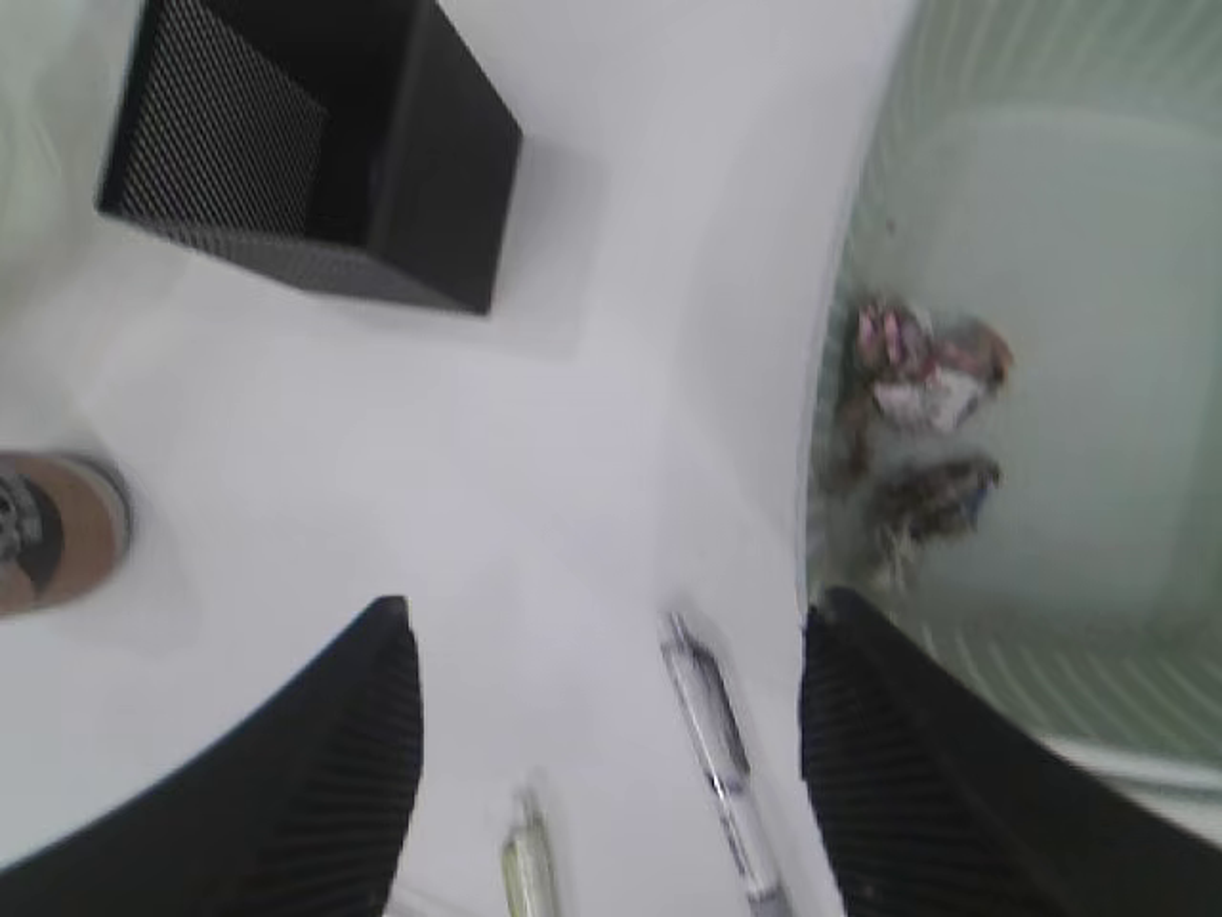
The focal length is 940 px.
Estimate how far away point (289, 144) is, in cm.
30.8
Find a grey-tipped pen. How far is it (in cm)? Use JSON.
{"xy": [722, 765], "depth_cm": 29.8}
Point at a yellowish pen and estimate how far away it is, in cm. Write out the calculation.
Position in the image: (526, 870)
Opposite edges: (502, 856), (551, 850)
Span in pixels = sqrt((551 - 502)^2 + (856 - 850)^2) = 49 px
True span ≈ 1.6 cm
Distance from the camera = focal length * true span / span in pixels = 940 * 1.6 / 49 = 30.7 cm
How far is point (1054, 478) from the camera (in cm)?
29.5
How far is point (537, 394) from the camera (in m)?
0.320
